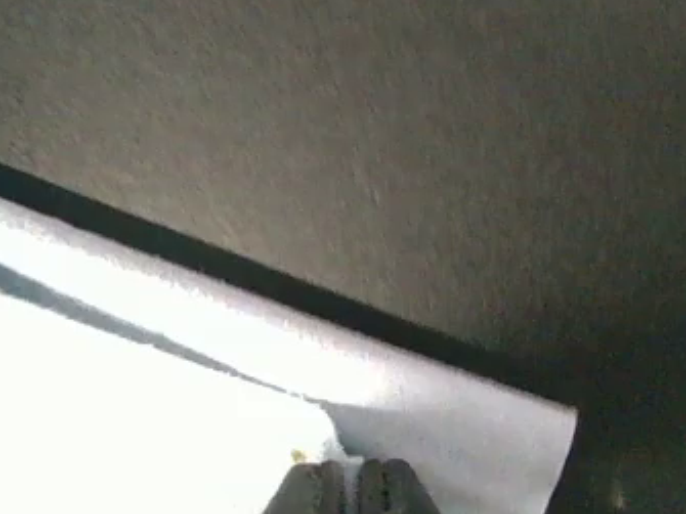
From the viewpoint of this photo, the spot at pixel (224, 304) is 10.5 centimetres away.
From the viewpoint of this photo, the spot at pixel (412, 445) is 10.1 centimetres away.
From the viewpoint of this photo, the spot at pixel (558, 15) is 9.2 centimetres away.
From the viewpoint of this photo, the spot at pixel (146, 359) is 10.8 centimetres away.
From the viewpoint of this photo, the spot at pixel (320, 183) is 10.3 centimetres away.
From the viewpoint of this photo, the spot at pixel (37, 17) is 11.0 centimetres away.
